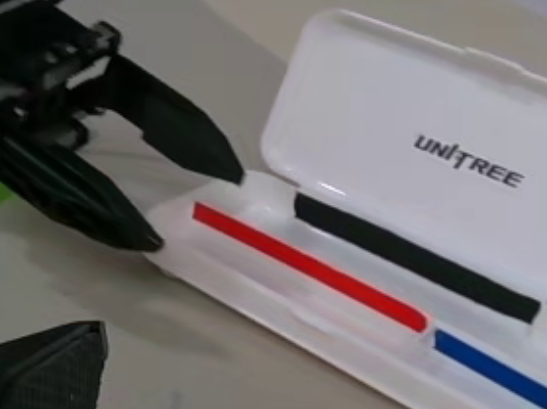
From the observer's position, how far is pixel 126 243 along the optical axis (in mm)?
296

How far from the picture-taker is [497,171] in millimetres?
343

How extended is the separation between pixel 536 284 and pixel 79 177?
19.4cm

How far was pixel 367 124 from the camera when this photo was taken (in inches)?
14.63

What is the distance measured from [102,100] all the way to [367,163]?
0.123 metres

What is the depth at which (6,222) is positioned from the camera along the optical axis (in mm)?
350

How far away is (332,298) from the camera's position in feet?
1.043

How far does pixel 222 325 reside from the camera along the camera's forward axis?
30.9 cm

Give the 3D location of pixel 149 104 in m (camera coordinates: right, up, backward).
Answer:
(-0.053, 0.043, -0.343)

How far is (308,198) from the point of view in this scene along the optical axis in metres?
0.373

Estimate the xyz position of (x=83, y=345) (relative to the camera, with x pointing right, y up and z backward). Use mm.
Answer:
(-23, -17, -94)

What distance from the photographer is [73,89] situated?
1.103 ft

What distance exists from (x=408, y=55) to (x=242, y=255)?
0.122 meters

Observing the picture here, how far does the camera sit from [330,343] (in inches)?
11.48

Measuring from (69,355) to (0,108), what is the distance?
23.0 centimetres

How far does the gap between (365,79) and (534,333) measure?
0.466 feet

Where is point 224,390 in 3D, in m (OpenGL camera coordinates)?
(-0.018, -0.068, -0.278)

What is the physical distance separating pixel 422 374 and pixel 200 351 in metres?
0.085
